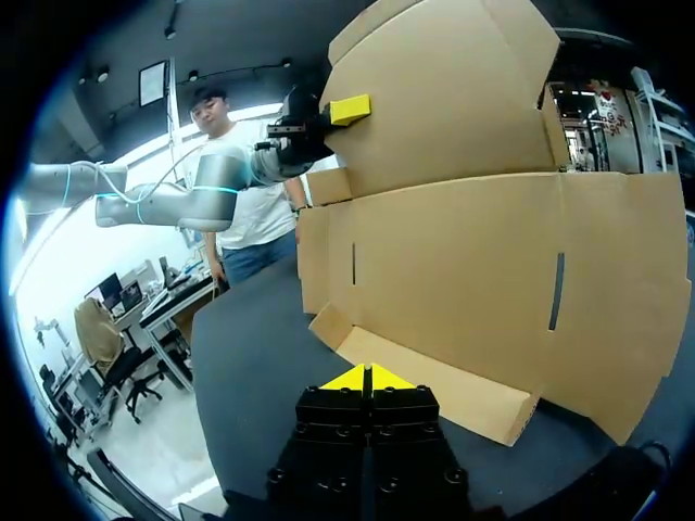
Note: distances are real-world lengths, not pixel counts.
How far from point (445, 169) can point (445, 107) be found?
1.90 inches

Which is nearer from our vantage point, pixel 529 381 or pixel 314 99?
pixel 529 381

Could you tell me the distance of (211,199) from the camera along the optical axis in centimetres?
33.9

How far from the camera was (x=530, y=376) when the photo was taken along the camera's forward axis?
115 mm

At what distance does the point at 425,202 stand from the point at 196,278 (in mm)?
1376

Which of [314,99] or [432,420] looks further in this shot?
[314,99]

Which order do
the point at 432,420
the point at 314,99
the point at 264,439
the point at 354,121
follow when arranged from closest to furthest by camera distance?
the point at 432,420 → the point at 264,439 → the point at 354,121 → the point at 314,99

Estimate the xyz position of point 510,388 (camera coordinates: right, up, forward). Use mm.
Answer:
(107, -80, 128)

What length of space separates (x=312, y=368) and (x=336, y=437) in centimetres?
16.9

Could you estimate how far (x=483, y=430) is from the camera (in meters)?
0.112

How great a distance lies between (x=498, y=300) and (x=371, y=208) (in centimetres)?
14.0

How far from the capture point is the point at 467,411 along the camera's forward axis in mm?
130

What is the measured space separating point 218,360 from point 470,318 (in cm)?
32.9

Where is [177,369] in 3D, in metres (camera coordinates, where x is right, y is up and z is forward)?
(-1.102, -0.538, 0.927)

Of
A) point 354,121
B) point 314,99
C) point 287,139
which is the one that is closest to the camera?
point 354,121

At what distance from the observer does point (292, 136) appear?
229 millimetres

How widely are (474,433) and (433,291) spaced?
112mm

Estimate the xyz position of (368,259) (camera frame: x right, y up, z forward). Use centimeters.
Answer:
(0.4, 1.8, 22.5)

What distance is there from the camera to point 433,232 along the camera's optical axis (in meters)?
0.163

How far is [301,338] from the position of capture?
27.9 centimetres

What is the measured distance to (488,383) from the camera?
0.469 feet

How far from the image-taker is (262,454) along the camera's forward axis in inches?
5.17
